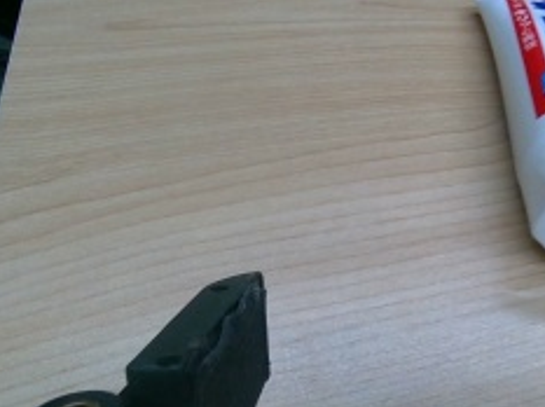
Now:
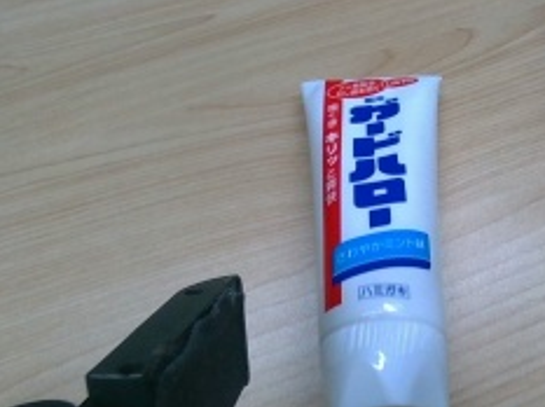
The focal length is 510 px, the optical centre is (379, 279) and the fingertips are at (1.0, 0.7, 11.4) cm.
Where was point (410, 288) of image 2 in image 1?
out of view
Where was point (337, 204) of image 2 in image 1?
[539, 47]
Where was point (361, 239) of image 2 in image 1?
out of view
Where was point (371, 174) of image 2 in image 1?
out of view
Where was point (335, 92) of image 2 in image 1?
out of view
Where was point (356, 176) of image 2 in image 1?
out of view
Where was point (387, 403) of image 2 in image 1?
out of view
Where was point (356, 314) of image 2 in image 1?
out of view
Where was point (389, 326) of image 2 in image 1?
out of view
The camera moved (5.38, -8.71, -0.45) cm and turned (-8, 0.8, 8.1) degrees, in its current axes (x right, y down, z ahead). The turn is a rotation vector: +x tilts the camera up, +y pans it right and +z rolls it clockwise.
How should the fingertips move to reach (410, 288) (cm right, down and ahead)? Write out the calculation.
Same point in image 1: out of view, so can't triangulate
Depth by eye ≈ 14.9 cm
Right of the camera = (x − centre x) × depth / focal length = (410 − 379) × 14.9 / 510 = 0.9 cm
Down from the camera = (y − centre y) × depth / focal length = (288 − 279) × 14.9 / 510 = 0.3 cm
From the fingertips = (right, down, depth) − fingertips = (0.9, 0.3, 14.9) − (1.0, 0.7, 11.4) = (-0.1, -0.4, 3.5) cm
Between the fingers? no
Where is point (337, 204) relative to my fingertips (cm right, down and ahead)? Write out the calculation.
Same point in image 1: (539, 47)
Lens distortion: small
Corrected for the turn = (539, 47) rotated by (8, -0.8, -8.1) degrees = (502, -66)
Parallax in y = -66 − 204 = -270 px
Pixels from centre = -66 − 279 = -345 px
Depth = (focal length × move down − pixels from centre × move ahead) / parallax = (510 × (-8.71) − (-345) × (-0.45)) / (-270) = (-4442.1 − 155.25) / (-270) = -4597.35 / (-270) = 17.0 cm
Right of the camera = (x − centre x) × depth / focal length = (337 − 379) × 17.0 / 510 = -1.4 cm
Down from the camera = (y − centre y) × depth / focal length = (204 − 279) × 17.0 / 510 = -2.5 cm
From the fingertips = (right, down, depth) − fingertips = (-1.4, -2.5, 17.0) − (1.0, 0.7, 11.4) = (-2.4, -3.2, 5.6) cm
Between the fingers? no
